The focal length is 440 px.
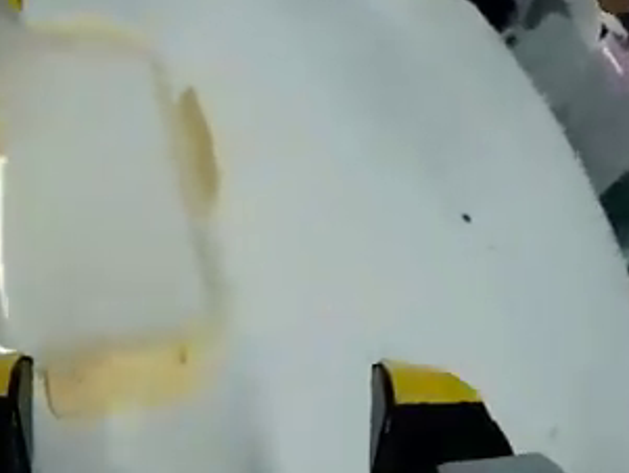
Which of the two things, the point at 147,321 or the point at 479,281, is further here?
the point at 479,281

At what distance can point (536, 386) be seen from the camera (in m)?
0.335

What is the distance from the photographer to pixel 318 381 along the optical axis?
0.210 metres

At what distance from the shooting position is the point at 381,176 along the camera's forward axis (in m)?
0.314

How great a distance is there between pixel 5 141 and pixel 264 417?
0.171m

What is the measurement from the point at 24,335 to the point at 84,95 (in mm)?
128

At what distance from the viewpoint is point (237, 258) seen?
0.212 m

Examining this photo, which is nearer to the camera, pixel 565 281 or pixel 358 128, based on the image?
pixel 358 128

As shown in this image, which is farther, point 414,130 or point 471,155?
point 471,155

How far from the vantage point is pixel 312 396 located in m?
0.205

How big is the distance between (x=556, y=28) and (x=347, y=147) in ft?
3.648

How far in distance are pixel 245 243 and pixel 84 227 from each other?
0.260 feet

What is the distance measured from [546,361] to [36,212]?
0.412m

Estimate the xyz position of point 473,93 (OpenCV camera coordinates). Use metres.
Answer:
(0.216, -0.174, 0.536)

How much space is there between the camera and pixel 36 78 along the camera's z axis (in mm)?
181

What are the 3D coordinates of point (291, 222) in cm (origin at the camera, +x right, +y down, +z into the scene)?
(-1.2, -0.7, 24.3)

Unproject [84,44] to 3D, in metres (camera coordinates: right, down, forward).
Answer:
(-0.127, -0.108, 0.209)

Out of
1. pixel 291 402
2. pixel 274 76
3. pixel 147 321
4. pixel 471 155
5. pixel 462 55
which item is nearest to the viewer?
pixel 147 321

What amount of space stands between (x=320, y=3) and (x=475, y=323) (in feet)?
1.065

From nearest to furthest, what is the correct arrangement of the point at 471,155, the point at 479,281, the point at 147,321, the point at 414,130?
the point at 147,321, the point at 479,281, the point at 414,130, the point at 471,155

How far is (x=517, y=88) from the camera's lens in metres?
0.721

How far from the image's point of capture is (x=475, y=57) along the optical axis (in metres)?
0.638

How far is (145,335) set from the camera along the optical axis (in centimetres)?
16.8
